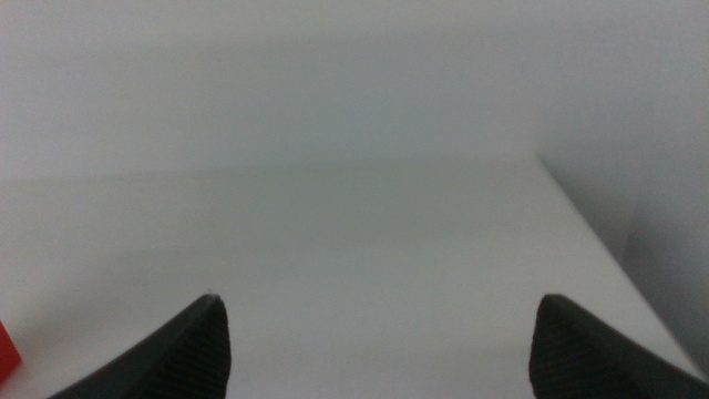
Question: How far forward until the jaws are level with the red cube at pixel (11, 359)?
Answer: 195 millimetres

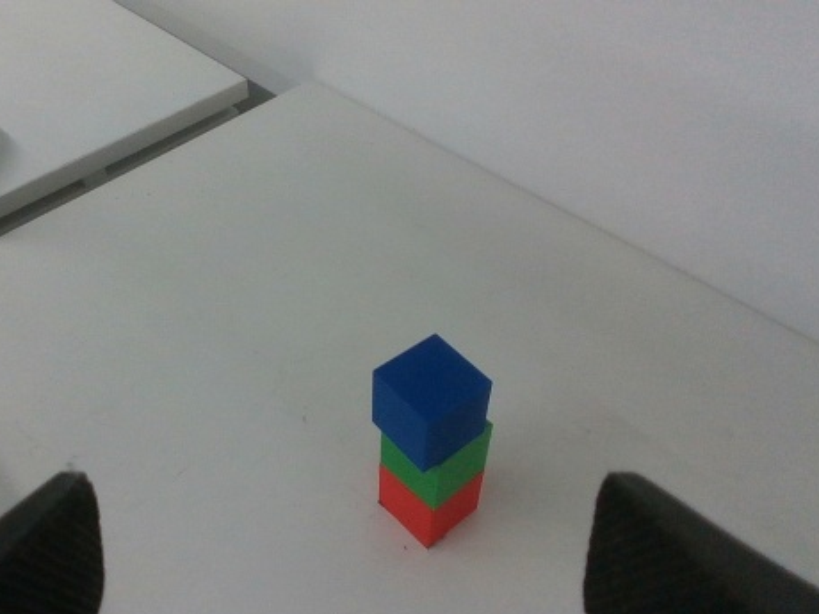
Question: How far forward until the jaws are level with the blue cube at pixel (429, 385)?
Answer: 321 millimetres

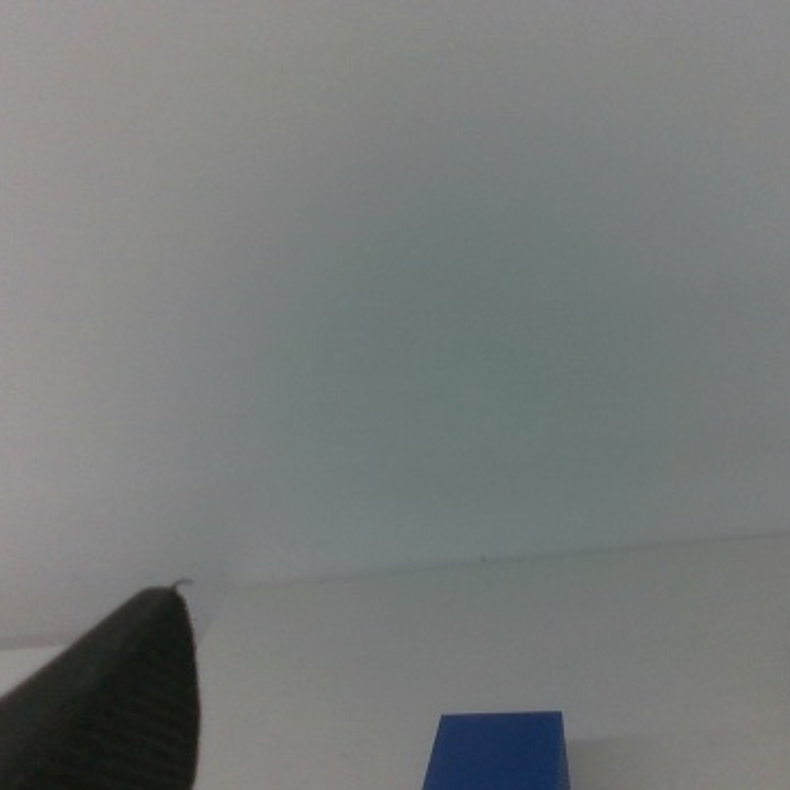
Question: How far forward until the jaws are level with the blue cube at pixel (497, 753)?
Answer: 207 millimetres

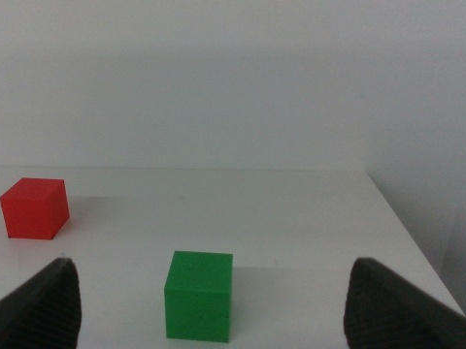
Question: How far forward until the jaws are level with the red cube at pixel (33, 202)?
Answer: 324 millimetres

